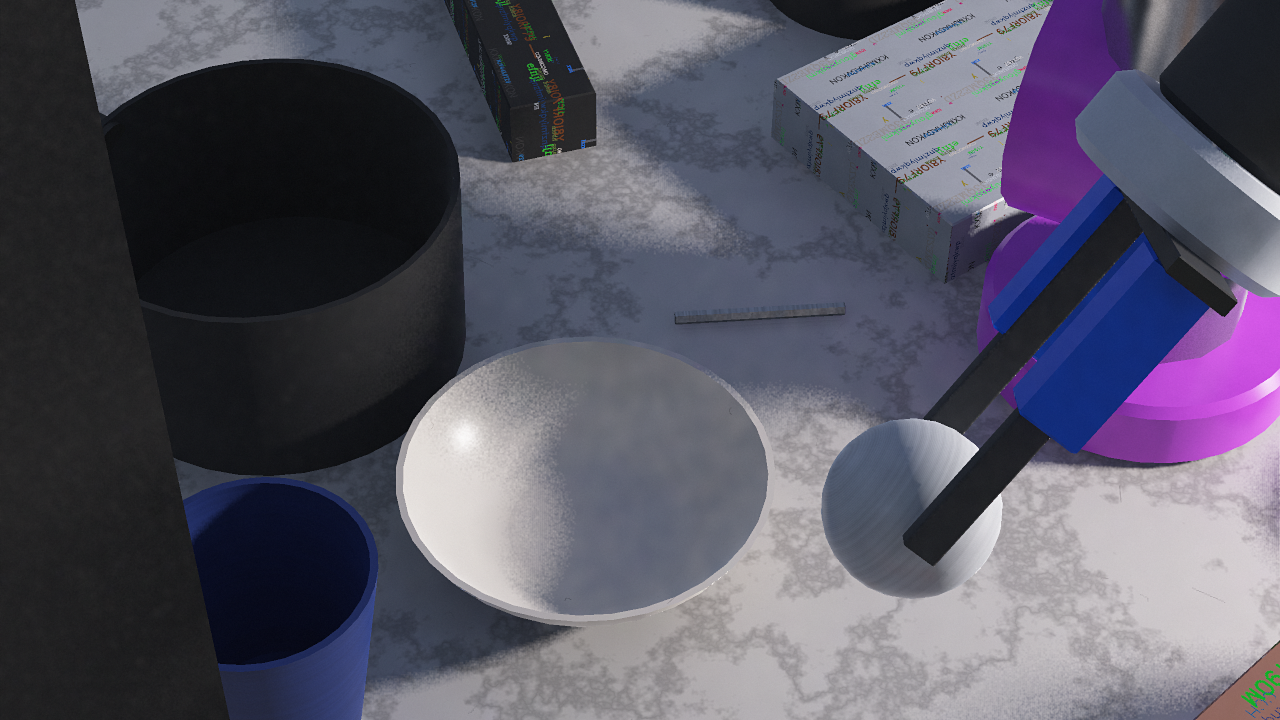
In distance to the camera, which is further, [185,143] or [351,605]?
[185,143]

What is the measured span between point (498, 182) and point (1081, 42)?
325 mm

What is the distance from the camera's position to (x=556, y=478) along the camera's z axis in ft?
3.197

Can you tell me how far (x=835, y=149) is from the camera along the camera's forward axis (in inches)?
43.01

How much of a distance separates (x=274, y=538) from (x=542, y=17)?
0.377 meters

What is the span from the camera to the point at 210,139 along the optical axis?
1047 millimetres

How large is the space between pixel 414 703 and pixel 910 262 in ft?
1.094

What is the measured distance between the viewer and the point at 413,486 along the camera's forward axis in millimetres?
933

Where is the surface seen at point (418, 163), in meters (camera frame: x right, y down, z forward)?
(-0.100, -0.089, 1.032)

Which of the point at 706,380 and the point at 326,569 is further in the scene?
the point at 706,380

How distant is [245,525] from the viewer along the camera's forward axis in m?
0.869

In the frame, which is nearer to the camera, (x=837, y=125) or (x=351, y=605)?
(x=351, y=605)

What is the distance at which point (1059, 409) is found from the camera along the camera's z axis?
25.03 inches

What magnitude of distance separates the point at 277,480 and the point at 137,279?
0.237 metres

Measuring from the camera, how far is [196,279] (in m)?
1.060

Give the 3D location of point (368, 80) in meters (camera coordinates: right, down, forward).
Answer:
(-0.122, -0.125, 1.021)

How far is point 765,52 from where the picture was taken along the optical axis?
1186mm
